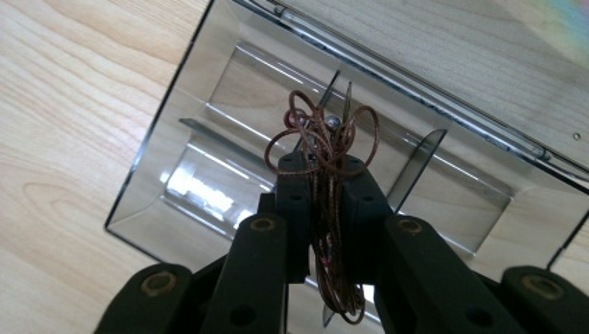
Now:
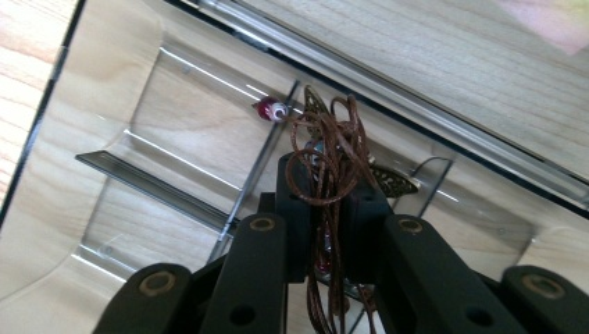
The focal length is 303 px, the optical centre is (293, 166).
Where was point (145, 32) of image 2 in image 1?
[223, 35]
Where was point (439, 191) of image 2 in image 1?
[436, 156]
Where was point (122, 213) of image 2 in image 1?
[197, 169]
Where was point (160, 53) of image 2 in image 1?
[235, 50]
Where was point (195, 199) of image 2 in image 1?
[253, 160]
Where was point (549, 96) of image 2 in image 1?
[524, 90]
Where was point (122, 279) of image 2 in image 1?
[193, 220]
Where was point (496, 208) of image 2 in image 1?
[483, 174]
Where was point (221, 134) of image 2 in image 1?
[275, 111]
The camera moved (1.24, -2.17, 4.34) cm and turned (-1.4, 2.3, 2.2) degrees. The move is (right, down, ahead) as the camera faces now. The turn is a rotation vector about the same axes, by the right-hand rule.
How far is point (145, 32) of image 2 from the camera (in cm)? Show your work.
Same point in image 1: (223, 35)
Lens distortion: small
With the camera's turn undone = (223, 35) rotated by (1.4, -2.3, -2.2) degrees = (204, 28)
Parallax in x = 204 - 145 = 59 px
Pixels from centre = 204 - 293 = -89 px
Depth = (focal length * move right - pixels from centre * move ahead) / parallax = (303 * 1.24 - (-89) * 4.34) / 59 = (375.72 - (-386.26)) / 59 = 761.98 / 59 = 12.9 cm
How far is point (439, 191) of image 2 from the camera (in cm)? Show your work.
Same point in image 1: (436, 156)
Lens distortion: small
With the camera's turn undone = (436, 156) rotated by (1.4, -2.3, -2.2) degrees = (421, 144)
Parallax in y = 144 - 191 = -47 px
Pixels from centre = 144 - 166 = -22 px
Depth = (focal length * move down - pixels from centre * move ahead) / parallax = (303 * (-2.17) - (-22) * 4.34) / (-47) = (-657.51 - (-95.48)) / (-47) = -562.03 / (-47) = 12.0 cm
